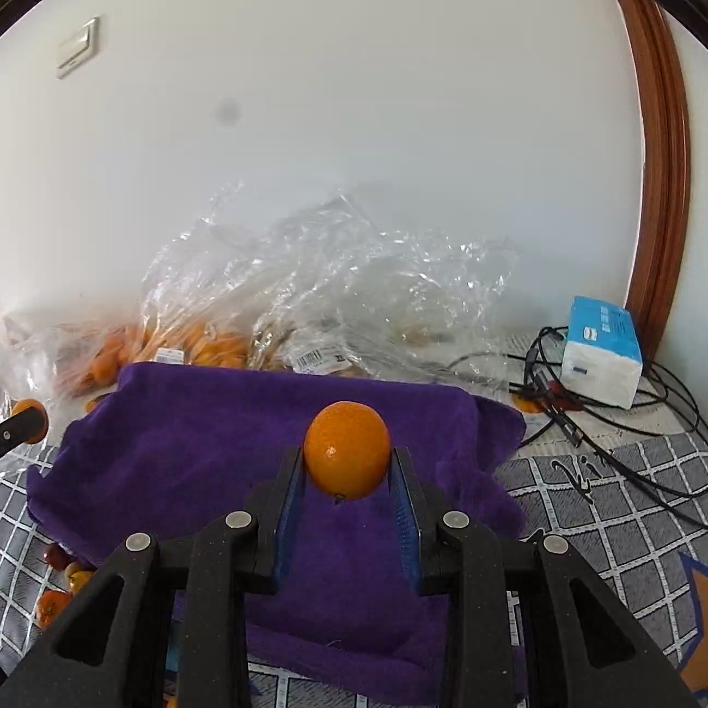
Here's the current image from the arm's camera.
- From the camera's angle, does the blue-white tissue pack head right if it's pushed away from the round orange at 347,446?
- yes
- Is `depth(the round orange at 347,446) - depth(the blue-white tissue pack)` negative or positive?
- negative
- Which of the round orange at 347,446 or the blue-white tissue pack could be slid right, as the camera sees it, without getting any closer to the other?
- the blue-white tissue pack
- Would a stick that only spans the distance from the camera to the round orange at 347,446 be long enough to touch the blue-white tissue pack from the camera?
- no
- Between saying the purple towel at 172,453 is on the photo's right and saying it is on the photo's left, which is accurate, the first or the second?
- the second
